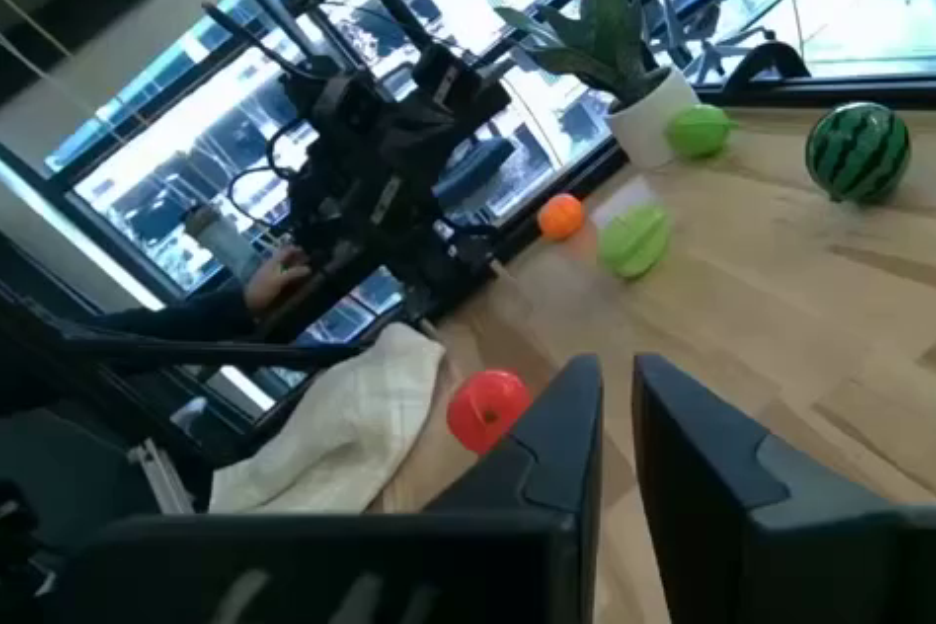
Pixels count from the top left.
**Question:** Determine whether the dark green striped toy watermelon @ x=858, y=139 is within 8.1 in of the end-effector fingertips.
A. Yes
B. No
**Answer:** B.

